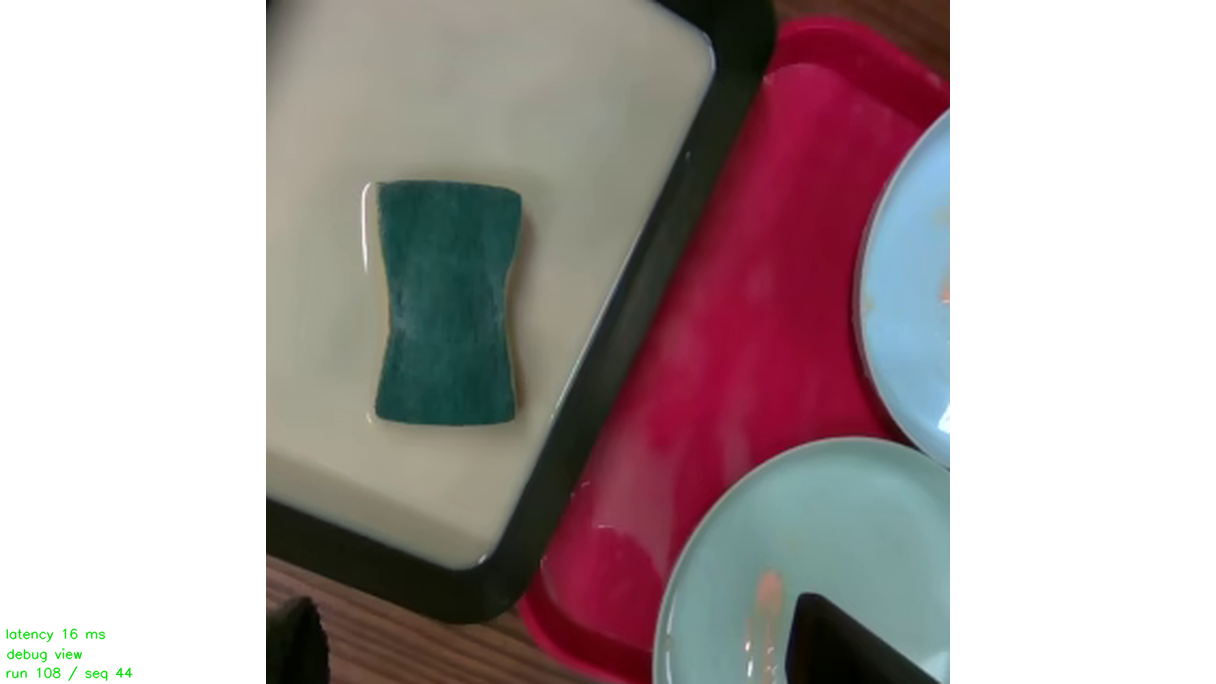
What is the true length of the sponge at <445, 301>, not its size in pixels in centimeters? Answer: 8.7 cm
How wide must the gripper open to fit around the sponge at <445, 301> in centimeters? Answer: 4.4 cm
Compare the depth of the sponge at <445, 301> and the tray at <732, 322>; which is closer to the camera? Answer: The sponge
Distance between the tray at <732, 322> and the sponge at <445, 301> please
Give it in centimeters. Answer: 13.0 cm
